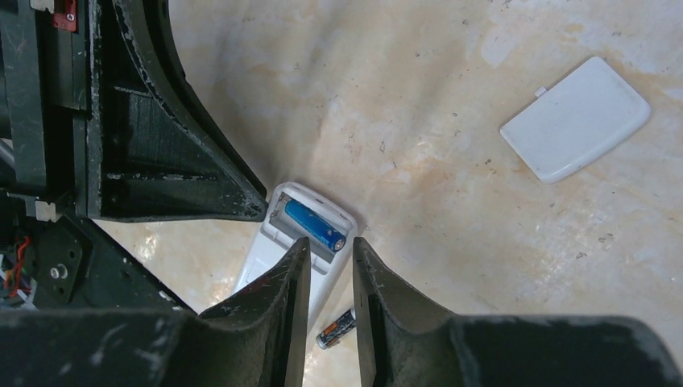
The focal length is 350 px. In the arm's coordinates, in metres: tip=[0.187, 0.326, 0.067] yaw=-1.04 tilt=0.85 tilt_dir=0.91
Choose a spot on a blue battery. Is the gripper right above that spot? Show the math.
Blue battery: pixel (320, 230)
Going straight down, the gripper lands at: (369, 224)
Offset right in the picture ~ -0.021 m
Offset up in the picture ~ -0.002 m
Picture right, in the arm's axes = (cos(yaw), sin(yaw)) = (cos(-1.04), sin(-1.04)) = (0.506, -0.862)
Picture up, in the arm's axes = (-sin(yaw), cos(yaw)) = (0.862, 0.506)
Move = offset right * picture right + offset up * picture up = -0.021 * (0.506, -0.862) + (-0.002) * (0.862, 0.506) = (-0.012, 0.017) m
New position = tip + move = (0.187, 0.326) + (-0.012, 0.017) = (0.175, 0.343) m
Length of the move = sqrt((-0.012)**2 + 0.017**2) = 0.021 m
Lined up (within 0.02 m)? 0.021 >= 0.02, so no
